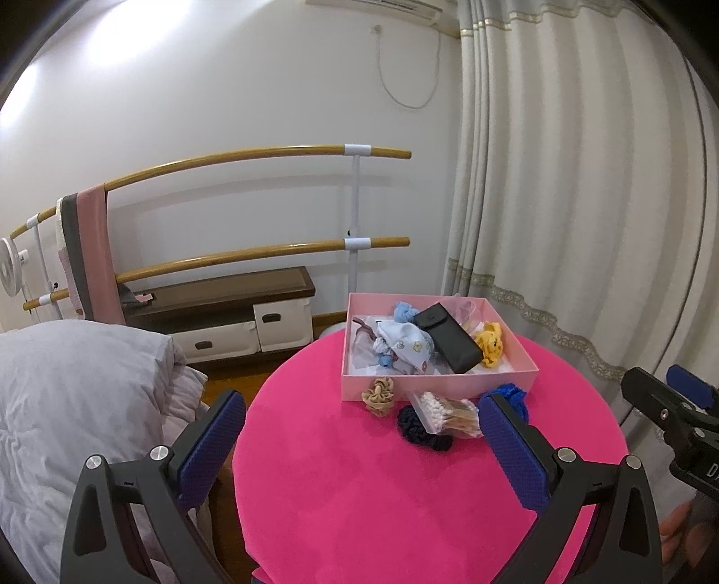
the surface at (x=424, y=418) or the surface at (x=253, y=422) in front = surface at (x=424, y=418)
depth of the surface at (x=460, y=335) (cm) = 41
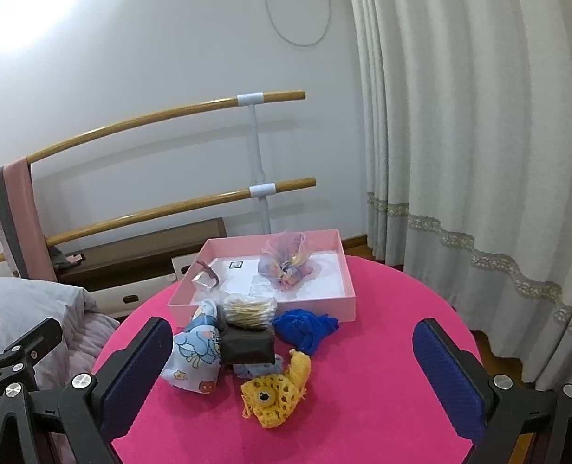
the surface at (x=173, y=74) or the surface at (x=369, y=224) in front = surface at (x=173, y=74)
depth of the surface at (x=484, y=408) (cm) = 5
